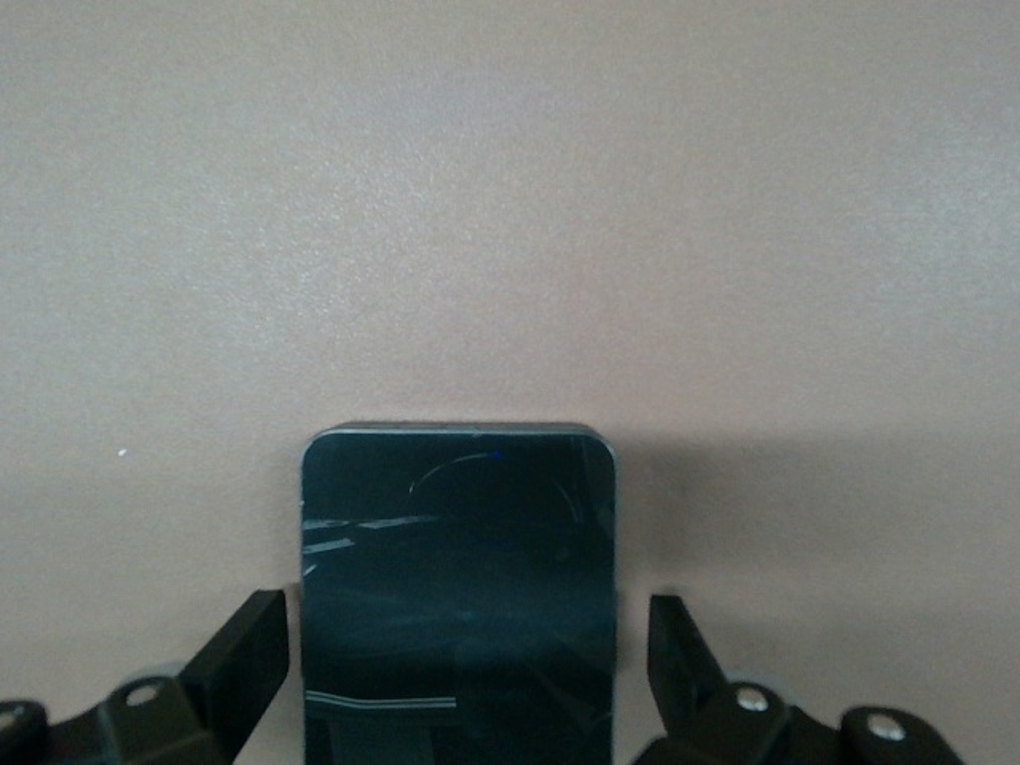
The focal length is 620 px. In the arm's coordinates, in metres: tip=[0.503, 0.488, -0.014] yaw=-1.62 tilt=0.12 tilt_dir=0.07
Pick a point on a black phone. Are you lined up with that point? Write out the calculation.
Black phone: pixel (459, 592)
Where the gripper would land: (473, 609)
Error right in the picture ≈ -0.002 m
Error up in the picture ≈ 0.012 m
Picture right, in the arm's axes = (cos(yaw), sin(yaw)) = (cos(-1.62), sin(-1.62)) = (-0.049, -0.999)
Picture up, in the arm's axes = (-sin(yaw), cos(yaw)) = (0.999, -0.049)
Move = error right · picture right + error up · picture up = -0.002 · (-0.049, -0.999) + 0.012 · (0.999, -0.049) = (0.012, 0.001) m
Goal = tip + move = (0.503, 0.488) + (0.012, 0.001) = (0.515, 0.489) m
Distance to move = √(0.012² + 0.001²) = 0.012 m
Lined up (within 0.02 m)? 0.012 < 0.02, so yes
